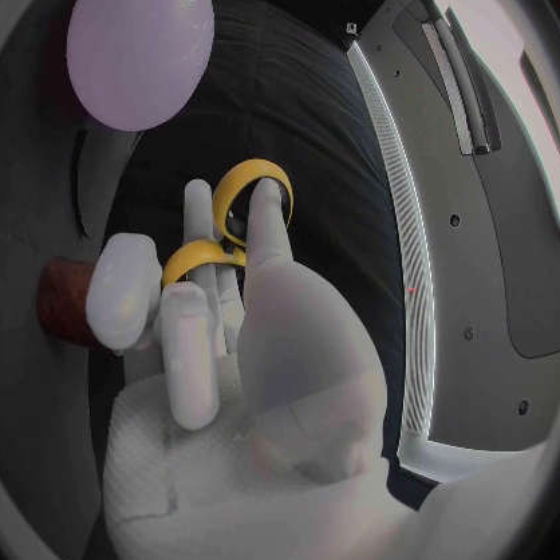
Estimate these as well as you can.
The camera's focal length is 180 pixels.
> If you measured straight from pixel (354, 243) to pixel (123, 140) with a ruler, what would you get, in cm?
109.6 cm
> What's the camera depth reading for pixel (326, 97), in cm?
114.7 cm
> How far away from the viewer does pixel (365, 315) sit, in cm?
99.4 cm
